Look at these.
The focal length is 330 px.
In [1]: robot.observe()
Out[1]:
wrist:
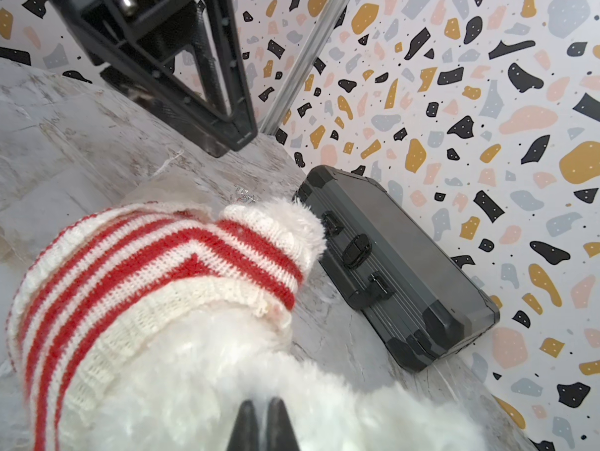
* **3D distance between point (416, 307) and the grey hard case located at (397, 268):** 53 mm
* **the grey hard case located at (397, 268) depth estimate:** 480 mm
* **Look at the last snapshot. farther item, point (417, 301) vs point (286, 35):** Point (286, 35)
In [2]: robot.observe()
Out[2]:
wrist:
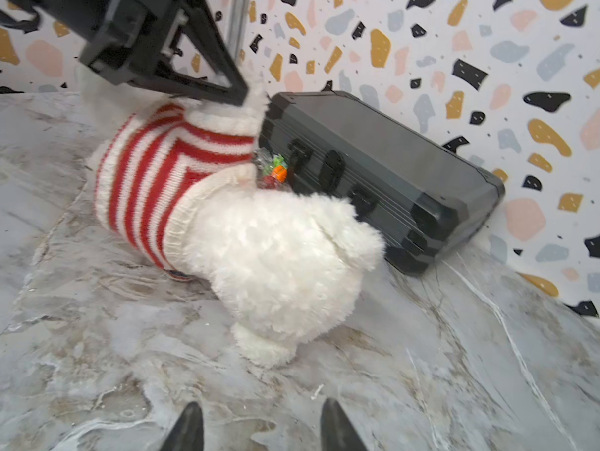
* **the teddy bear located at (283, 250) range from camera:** 242 mm
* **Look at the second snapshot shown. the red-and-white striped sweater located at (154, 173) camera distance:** 243 mm
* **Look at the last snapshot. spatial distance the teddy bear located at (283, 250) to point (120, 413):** 157 mm
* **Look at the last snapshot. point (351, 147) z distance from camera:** 455 mm
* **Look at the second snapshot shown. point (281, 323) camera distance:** 254 mm
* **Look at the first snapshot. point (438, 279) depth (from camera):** 510 mm
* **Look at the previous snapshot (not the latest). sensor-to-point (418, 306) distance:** 458 mm
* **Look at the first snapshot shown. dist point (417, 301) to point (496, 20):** 495 mm
